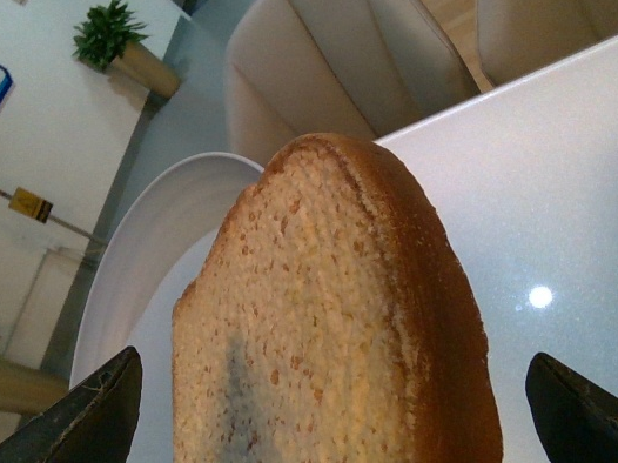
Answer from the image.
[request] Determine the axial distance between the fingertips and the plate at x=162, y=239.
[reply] approximately 13.9 cm
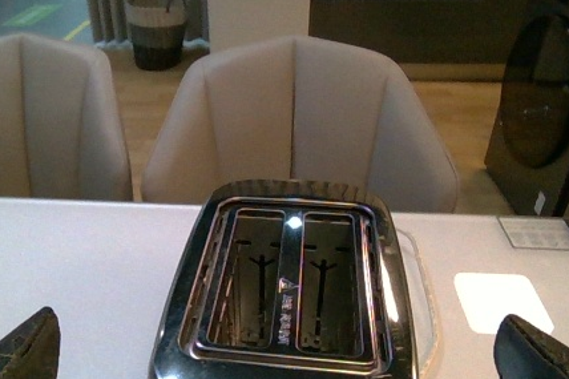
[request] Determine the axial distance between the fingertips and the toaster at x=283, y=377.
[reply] approximately 12.5 cm
